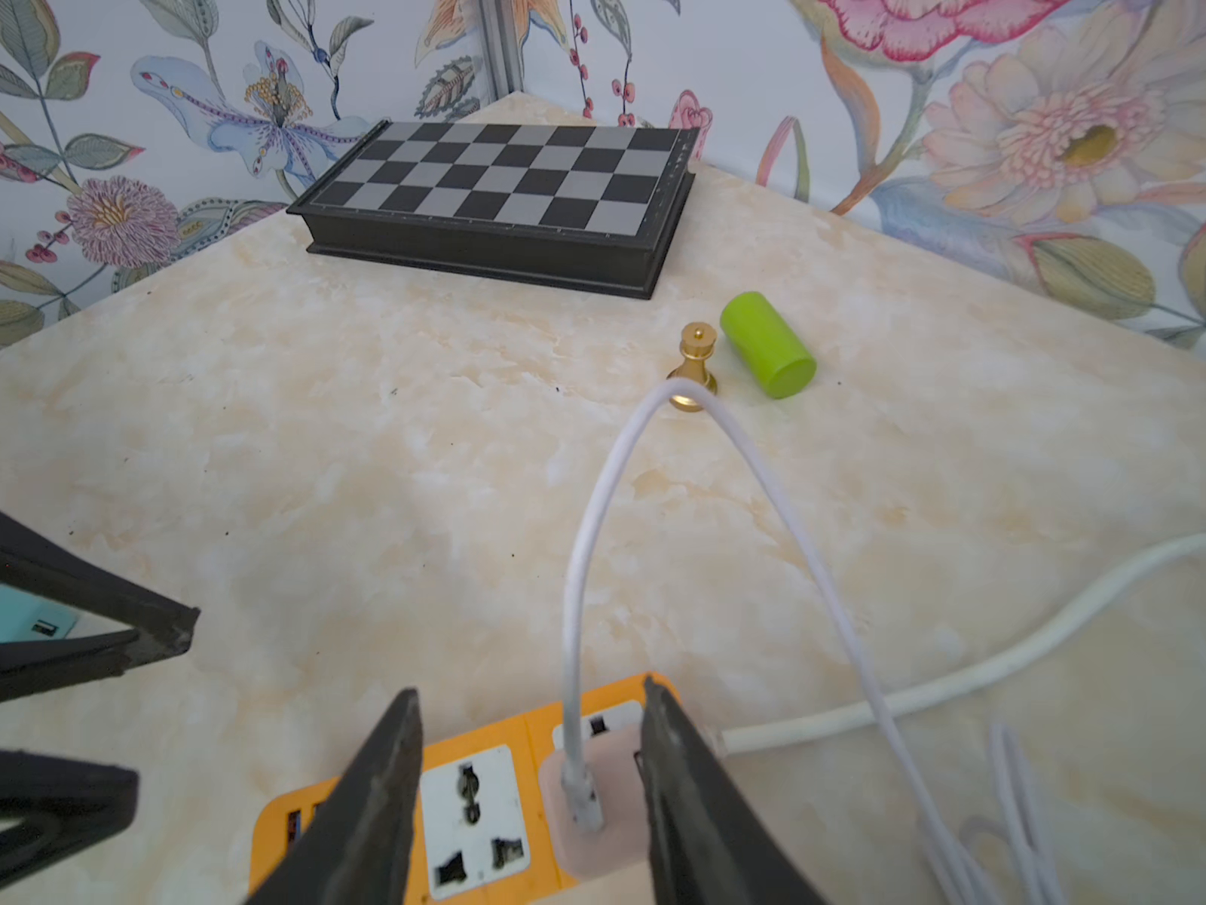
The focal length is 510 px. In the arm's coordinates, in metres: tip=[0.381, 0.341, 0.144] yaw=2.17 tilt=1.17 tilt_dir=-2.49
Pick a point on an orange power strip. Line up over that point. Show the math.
Orange power strip: at (475, 808)
Going straight down, the gripper lands at: (561, 774)
Offset right in the image ~ -0.033 m
Offset up in the image ~ -0.002 m
Image right, in the arm's axes = (cos(yaw), sin(yaw)) = (cos(2.17), sin(2.17)) = (-0.564, 0.826)
Image up, in the arm's axes = (-sin(yaw), cos(yaw)) = (-0.826, -0.564)
Move = offset right * image right + offset up * image up = -0.033 * (-0.564, 0.826) + (-0.002) * (-0.826, -0.564) = (0.020, -0.026) m
Target = tip + move = (0.381, 0.341) + (0.020, -0.026) = (0.401, 0.315) m
Length of the move = sqrt(0.020**2 + (-0.026)**2) = 0.033 m
Lined up before moving (within 0.02 m)? 0.033 >= 0.02, so no
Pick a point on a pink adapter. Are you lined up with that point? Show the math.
Pink adapter: at (597, 808)
Going straight down, the gripper lands at: (561, 774)
Offset right in the image ~ 0.009 m
Offset up in the image ~ -0.008 m
Image right, in the arm's axes = (cos(yaw), sin(yaw)) = (cos(2.17), sin(2.17)) = (-0.564, 0.826)
Image up, in the arm's axes = (-sin(yaw), cos(yaw)) = (-0.826, -0.564)
Move = offset right * image right + offset up * image up = 0.009 * (-0.564, 0.826) + (-0.008) * (-0.826, -0.564) = (0.002, 0.012) m
Target = tip + move = (0.381, 0.341) + (0.002, 0.012) = (0.383, 0.353) m
Length of the move = sqrt(0.002**2 + 0.012**2) = 0.012 m
Lined up (within 0.02 m)? 0.012 < 0.02, so yes
